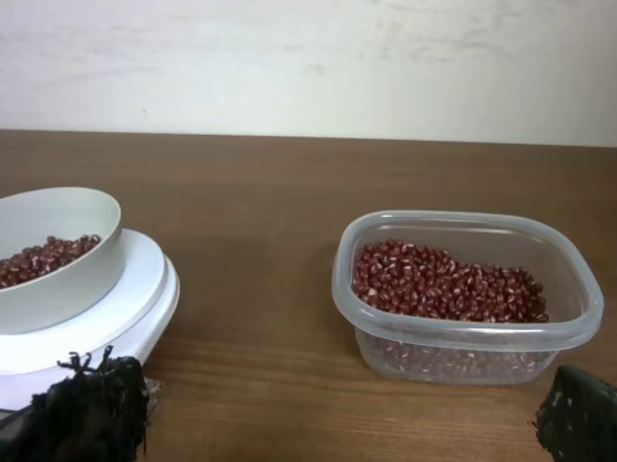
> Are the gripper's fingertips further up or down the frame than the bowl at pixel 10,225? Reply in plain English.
The gripper's fingertips are further down in the frame.
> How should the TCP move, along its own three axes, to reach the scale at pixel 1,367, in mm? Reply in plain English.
The hand-frame displacement from the fingertips to the scale at pixel 1,367 is 213 millimetres to the left, 109 millimetres down and 120 millimetres forward.
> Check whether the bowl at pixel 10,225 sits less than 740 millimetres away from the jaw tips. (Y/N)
Y.
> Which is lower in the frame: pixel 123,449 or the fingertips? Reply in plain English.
In the frame, pixel 123,449 appears lower than the fingertips.
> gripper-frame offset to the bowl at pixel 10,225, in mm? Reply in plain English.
The TCP reaches the bowl at pixel 10,225 after a tool-frame translation of 256 millimetres to the left, 54 millimetres down and 209 millimetres forward.
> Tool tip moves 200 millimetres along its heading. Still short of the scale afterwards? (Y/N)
N.
